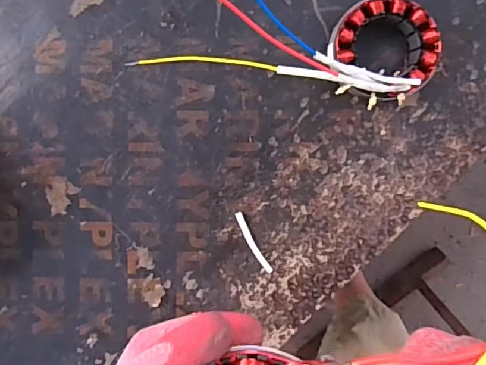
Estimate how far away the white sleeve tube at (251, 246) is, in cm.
43.2
